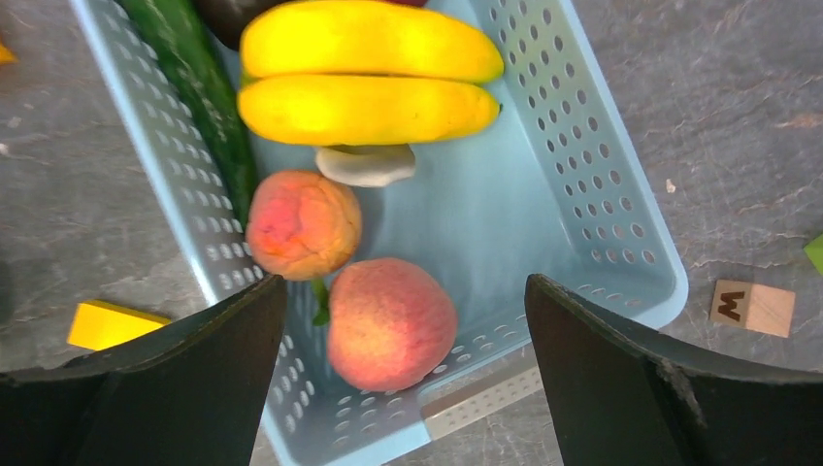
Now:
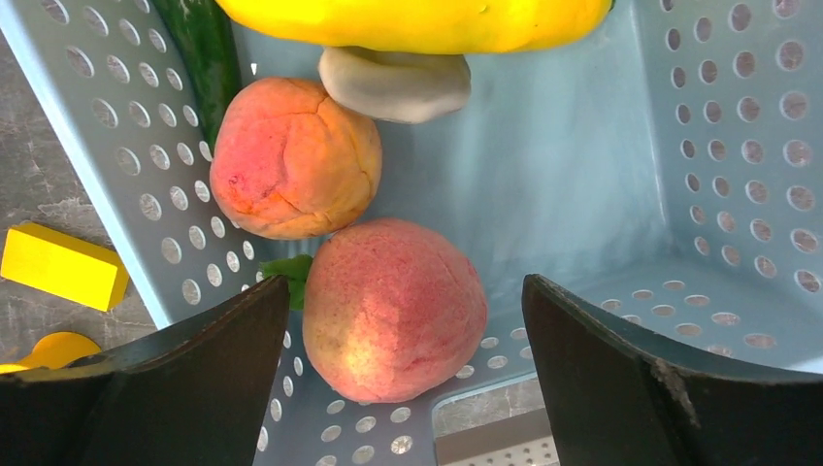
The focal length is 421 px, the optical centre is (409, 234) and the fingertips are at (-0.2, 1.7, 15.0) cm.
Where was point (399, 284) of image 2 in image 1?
[403, 289]
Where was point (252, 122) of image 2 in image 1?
[277, 194]
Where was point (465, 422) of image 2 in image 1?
[436, 396]
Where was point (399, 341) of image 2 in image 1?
[408, 326]
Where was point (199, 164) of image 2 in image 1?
[234, 233]
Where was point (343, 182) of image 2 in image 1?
[337, 227]
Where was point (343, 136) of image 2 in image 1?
[335, 199]
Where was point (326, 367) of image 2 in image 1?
[354, 355]
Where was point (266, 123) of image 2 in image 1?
[285, 193]
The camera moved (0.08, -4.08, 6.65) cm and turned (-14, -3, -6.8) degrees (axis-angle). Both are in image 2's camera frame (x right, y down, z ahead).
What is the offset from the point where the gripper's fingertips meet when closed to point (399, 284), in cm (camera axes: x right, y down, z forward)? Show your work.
Same point in image 1: (403, 289)
Lens distortion: small
With the camera's turn undone = (403, 289) rotated by (14, 3, 6.8) degrees = (425, 186)
Shift in y = 186 − 284 = -98 px
Pixels from centre = 186 − 234 = -48 px
Depth = (focal length × move down − pixels from centre × move ahead) / shift = (421 × (-4.08) − (-48) × 6.65) / (-98) = (-1717.68 − (-319.2)) / (-98) = -1398.48 / (-98) = 14.3 cm
Right of the camera = (x − centre x) × depth / focal length = (399 − 409) × 14.3 / 421 = -0.3 cm
Down from the camera = (y − centre y) × depth / focal length = (284 − 234) × 14.3 / 421 = 1.7 cm
From the fingertips = (right, down, depth) − fingertips = (-0.3, 1.7, 14.3) − (-0.2, 1.7, 15.0) = (-0.1, 0.0, -0.7) cm
Between the fingers? yes
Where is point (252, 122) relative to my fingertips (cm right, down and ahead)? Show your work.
Same point in image 1: (277, 194)
Lens distortion: small
With the camera's turn undone = (277, 194) rotated by (14, 3, 6.8) degrees = (306, 72)
Shift in x = 306 − 252 = 54 px
Pixels from centre = 306 − 409 = -103 px
Depth = (focal length × move right − pixels from centre × move ahead) / shift = (421 × 0.08 − (-103) × 6.65) / 54 = (33.68 − (-684.95)) / 54 = 718.63 / 54 = 13.3 cm
Right of the camera = (x − centre x) × depth / focal length = (252 − 409) × 13.3 / 421 = -5.0 cm
Down from the camera = (y − centre y) × depth / focal length = (122 − 234) × 13.3 / 421 = -3.5 cm
From the fingertips = (right, down, depth) − fingertips = (-5.0, -3.5, 13.3) − (-0.2, 1.7, 15.0) = (-4.8, -5.2, -1.7) cm
Between the fingers? no
